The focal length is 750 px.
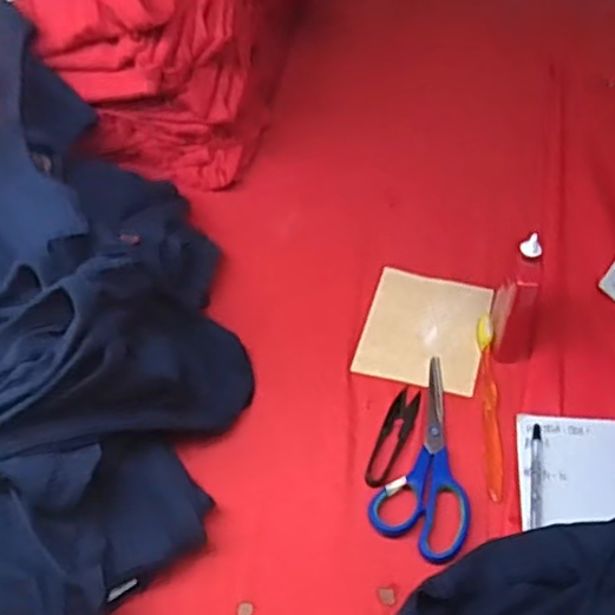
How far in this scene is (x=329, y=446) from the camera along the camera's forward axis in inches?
23.42

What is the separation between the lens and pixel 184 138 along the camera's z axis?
0.784 metres

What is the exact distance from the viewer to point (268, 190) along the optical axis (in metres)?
0.807

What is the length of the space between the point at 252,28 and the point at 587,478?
0.531 meters

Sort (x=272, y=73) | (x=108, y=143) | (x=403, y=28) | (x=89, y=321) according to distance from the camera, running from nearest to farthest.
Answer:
1. (x=89, y=321)
2. (x=108, y=143)
3. (x=272, y=73)
4. (x=403, y=28)

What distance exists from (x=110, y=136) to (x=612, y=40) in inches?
25.14

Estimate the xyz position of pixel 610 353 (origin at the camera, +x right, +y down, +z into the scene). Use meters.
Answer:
(0.272, 0.042, 0.650)

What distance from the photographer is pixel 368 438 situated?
0.599 meters

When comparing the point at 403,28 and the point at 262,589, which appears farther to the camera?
the point at 403,28

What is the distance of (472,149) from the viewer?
85.3 cm

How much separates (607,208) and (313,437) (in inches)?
15.98

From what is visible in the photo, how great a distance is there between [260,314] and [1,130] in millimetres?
240

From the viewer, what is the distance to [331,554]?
536 millimetres

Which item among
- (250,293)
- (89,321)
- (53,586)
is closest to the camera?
(53,586)

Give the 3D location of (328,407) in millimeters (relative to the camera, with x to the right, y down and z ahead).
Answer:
(19, 86, 624)

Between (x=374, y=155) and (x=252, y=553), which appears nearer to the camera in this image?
(x=252, y=553)

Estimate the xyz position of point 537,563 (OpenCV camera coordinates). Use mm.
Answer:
(161, 179, 490)

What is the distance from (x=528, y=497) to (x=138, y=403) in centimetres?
29.6

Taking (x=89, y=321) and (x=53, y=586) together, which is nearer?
(x=53, y=586)

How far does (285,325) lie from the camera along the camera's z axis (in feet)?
2.259

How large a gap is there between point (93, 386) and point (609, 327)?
0.447 m

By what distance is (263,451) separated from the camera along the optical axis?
59.5 cm

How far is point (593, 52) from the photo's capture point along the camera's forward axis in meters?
0.970
